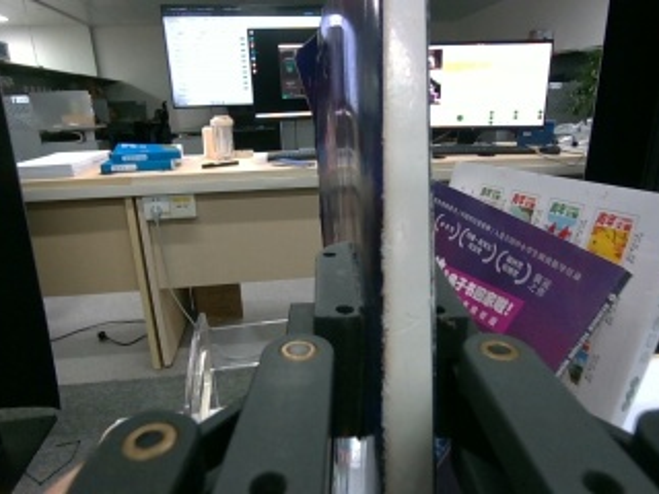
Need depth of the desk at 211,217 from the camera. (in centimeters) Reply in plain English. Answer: The desk at 211,217 has a depth from the camera of 155.0 centimeters.
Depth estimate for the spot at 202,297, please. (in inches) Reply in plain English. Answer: The camera sees the spot at 202,297 at a depth of 79.9 inches.
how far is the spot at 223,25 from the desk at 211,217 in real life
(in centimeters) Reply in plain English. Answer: The distance from the desk at 211,217 to the spot at 223,25 is 271.6 centimeters.
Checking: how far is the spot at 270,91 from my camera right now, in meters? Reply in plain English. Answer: From the viewpoint of this photo, the spot at 270,91 is 1.818 meters away.
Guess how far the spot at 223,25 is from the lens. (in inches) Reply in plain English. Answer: The spot at 223,25 lies at roughly 142.5 inches from the camera.
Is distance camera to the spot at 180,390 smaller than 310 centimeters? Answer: yes
